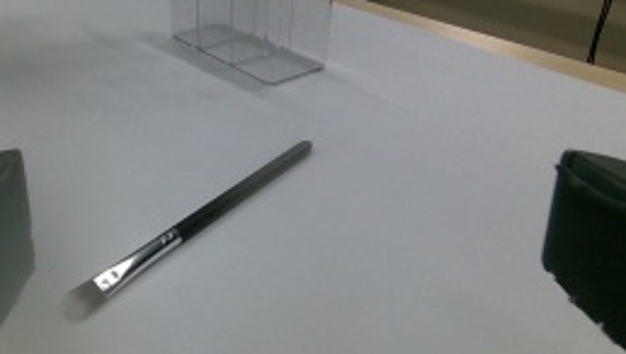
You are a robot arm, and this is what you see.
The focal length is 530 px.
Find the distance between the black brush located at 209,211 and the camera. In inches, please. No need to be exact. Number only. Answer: 9
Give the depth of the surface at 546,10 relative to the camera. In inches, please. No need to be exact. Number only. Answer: 57
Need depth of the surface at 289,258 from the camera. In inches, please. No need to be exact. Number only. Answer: 9
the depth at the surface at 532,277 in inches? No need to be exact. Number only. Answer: 9
